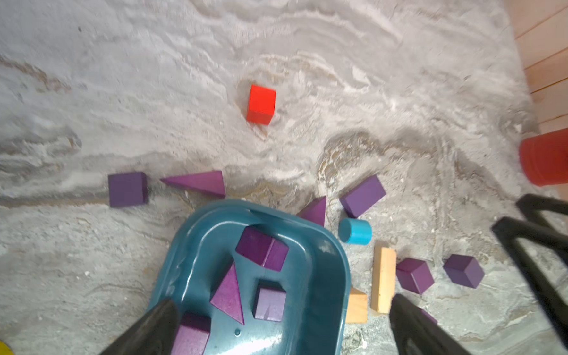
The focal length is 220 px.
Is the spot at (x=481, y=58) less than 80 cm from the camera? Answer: yes
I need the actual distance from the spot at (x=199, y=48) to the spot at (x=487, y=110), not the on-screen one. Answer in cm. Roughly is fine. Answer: 49 cm
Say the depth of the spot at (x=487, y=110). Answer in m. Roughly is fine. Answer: 0.40 m
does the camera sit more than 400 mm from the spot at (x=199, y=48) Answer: no
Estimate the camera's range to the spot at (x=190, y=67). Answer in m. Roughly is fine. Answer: 0.26 m
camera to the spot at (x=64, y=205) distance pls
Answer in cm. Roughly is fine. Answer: 20 cm
